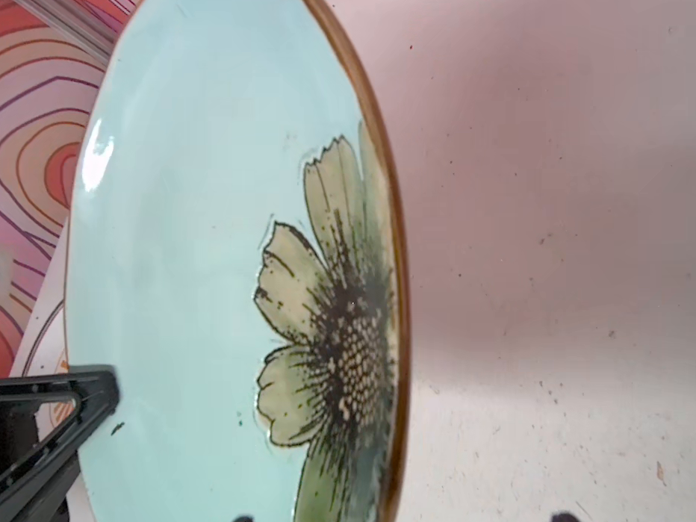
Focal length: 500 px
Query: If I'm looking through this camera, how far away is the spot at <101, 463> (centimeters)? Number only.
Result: 21.6
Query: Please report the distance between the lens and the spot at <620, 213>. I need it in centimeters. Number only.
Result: 26.2
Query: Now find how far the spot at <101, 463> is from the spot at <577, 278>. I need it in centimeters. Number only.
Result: 24.1
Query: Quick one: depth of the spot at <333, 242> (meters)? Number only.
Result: 0.116
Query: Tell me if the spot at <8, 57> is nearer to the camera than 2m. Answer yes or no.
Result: yes
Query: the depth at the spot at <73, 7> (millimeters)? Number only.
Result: 734
